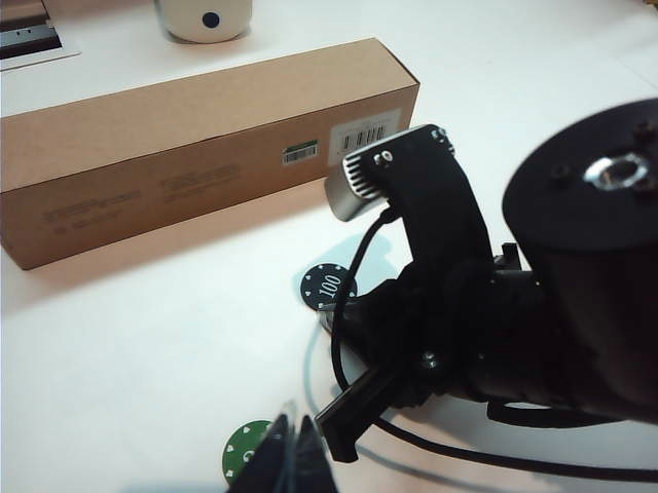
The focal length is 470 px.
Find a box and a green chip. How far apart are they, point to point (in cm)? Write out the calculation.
Box: pixel (104, 169), depth ≈ 27.3 cm
Green chip: pixel (241, 447), depth ≈ 25.3 cm
Gap across the image ≈ 17.5 cm
Depth gap = 27.3 − 25.3 = 2.0 cm
Straight-line distance = √(gap across the image² + depth gap²) = √(17.5² + 2.0²) = 17.6 cm
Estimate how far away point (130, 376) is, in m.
0.271
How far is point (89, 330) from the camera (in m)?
0.284
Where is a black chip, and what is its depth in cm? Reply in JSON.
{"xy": [321, 282], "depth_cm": 31.6}
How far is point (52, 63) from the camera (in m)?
0.419
